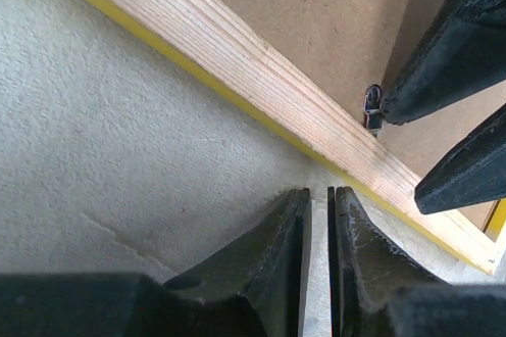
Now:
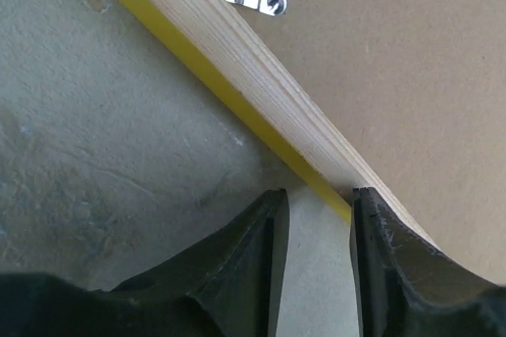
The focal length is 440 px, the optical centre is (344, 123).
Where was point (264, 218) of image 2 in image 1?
on the gripper
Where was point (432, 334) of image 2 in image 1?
on the gripper
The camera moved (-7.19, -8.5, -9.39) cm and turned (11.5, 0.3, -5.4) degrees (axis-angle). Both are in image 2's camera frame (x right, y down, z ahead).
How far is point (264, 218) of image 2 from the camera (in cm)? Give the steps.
Same point in image 1: it moves with the camera, so can't triangulate
Estimated depth ≈ 11.0 cm
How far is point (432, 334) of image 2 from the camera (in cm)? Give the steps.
Same point in image 1: it moves with the camera, so can't triangulate
Estimated depth ≈ 4.3 cm
